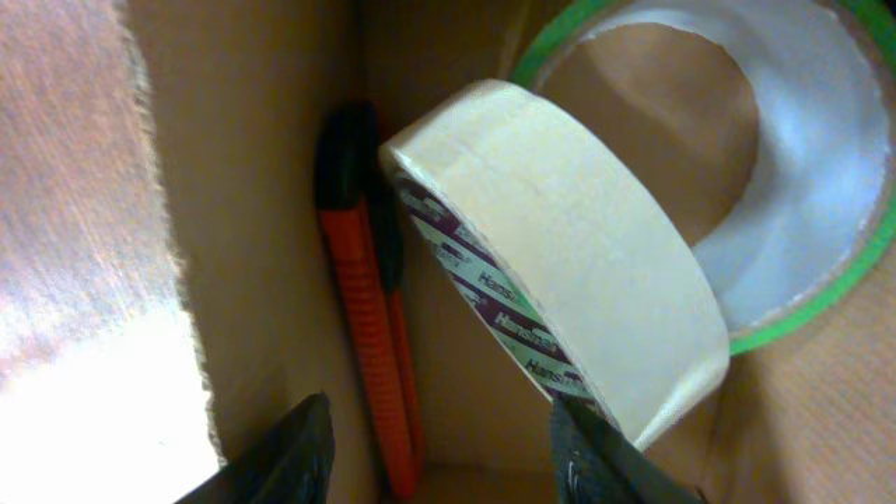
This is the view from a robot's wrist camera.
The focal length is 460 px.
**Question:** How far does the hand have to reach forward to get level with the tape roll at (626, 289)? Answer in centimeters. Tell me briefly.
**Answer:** Still 0.5 centimetres.

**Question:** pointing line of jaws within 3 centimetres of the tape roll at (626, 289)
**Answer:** no

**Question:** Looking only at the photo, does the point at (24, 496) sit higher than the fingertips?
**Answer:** No.

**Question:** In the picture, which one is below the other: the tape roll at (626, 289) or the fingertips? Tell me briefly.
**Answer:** The fingertips appear below the tape roll at (626, 289) in the picture.

